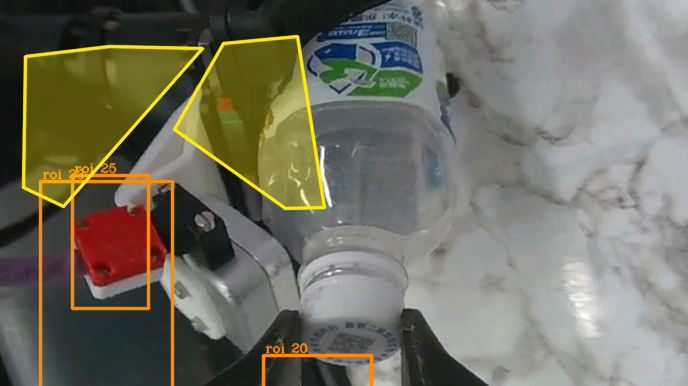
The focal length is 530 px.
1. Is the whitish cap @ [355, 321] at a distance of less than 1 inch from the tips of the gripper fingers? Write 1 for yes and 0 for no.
1
